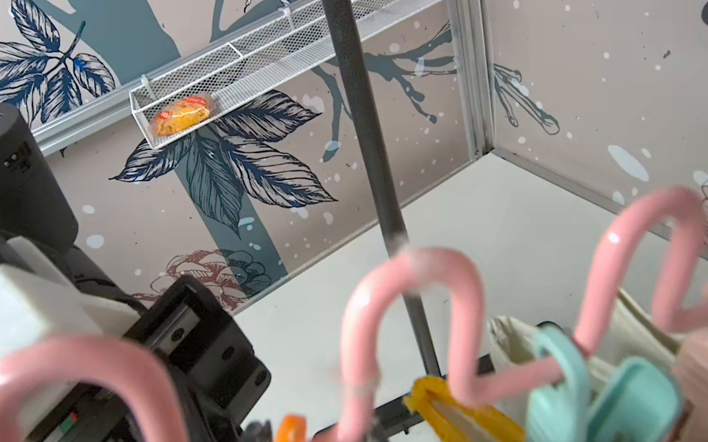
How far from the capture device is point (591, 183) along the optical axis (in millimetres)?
731

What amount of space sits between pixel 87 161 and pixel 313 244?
410 mm

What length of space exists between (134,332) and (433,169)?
30.63 inches

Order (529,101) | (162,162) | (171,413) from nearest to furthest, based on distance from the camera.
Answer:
(171,413), (162,162), (529,101)

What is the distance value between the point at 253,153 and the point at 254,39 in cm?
17.2

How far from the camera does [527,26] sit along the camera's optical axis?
26.95 inches

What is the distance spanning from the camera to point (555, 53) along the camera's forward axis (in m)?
0.672

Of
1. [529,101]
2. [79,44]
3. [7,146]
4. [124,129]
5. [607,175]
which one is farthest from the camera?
[529,101]

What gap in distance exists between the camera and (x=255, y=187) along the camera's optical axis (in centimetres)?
71.4

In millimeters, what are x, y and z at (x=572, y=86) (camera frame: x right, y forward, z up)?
(326, 678, 193)

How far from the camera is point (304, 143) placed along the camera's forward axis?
72.2 cm

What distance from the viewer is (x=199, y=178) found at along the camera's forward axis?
65.8 centimetres

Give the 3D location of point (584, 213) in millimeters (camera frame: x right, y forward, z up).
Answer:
(336, 676, 13)

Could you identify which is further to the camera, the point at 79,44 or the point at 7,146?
the point at 79,44

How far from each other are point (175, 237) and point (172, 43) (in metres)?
0.288

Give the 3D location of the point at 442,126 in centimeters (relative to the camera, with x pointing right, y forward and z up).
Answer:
(16.8, 84.7, 17.4)

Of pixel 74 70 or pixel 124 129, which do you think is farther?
pixel 124 129

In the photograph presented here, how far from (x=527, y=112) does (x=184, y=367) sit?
29.39 inches

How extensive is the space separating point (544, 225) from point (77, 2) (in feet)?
2.308

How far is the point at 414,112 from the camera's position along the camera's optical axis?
80.2 cm

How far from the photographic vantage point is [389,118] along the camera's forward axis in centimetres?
78.2

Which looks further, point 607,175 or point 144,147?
point 607,175

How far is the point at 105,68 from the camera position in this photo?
529 mm
